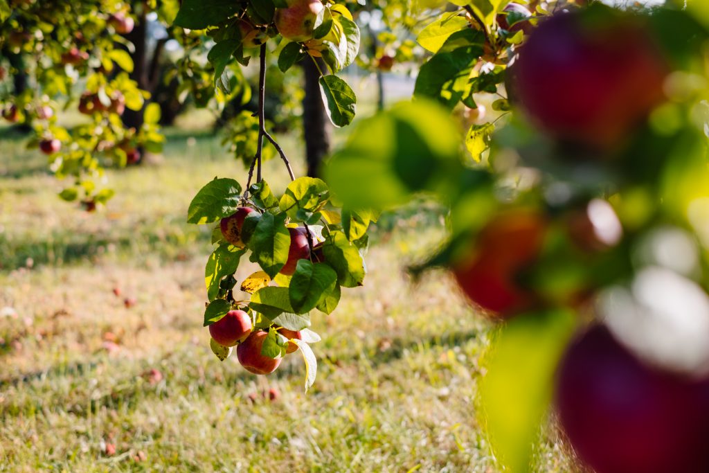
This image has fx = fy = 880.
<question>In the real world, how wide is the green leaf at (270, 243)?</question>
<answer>0.2 feet.</answer>
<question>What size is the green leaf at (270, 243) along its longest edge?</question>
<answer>0.3 feet.</answer>
